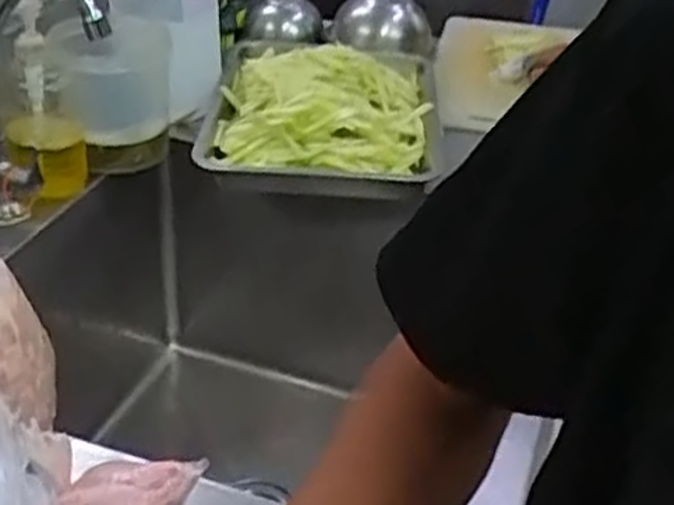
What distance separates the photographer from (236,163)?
104.9 cm

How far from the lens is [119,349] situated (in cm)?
127.9

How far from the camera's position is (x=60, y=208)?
1017mm

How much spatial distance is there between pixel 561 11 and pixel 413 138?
0.753m

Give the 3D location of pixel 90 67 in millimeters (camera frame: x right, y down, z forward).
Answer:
(-266, -199, 965)

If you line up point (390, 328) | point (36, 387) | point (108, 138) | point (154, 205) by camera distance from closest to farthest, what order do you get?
1. point (36, 387)
2. point (108, 138)
3. point (154, 205)
4. point (390, 328)

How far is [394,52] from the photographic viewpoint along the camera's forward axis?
1308mm

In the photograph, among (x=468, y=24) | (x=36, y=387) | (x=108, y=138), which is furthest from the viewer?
(x=468, y=24)

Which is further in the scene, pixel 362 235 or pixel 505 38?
pixel 505 38

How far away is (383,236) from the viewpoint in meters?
1.243

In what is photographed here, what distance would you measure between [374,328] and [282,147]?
14.59 inches

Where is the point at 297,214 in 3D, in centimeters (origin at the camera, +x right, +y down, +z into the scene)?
(-5.1, -5.0, 117.0)

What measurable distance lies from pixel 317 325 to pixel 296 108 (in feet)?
1.230

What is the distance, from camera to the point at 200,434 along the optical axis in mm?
1392

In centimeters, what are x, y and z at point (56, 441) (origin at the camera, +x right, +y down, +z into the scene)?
(-20.7, 13.9, 66.2)

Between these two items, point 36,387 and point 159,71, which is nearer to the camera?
point 36,387

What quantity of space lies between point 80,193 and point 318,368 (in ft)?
1.624

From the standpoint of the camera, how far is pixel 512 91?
3.970 feet

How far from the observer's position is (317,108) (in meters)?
1.071

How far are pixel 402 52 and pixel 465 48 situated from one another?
0.105 metres

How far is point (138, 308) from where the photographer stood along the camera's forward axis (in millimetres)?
1402

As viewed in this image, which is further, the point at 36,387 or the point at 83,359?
the point at 83,359
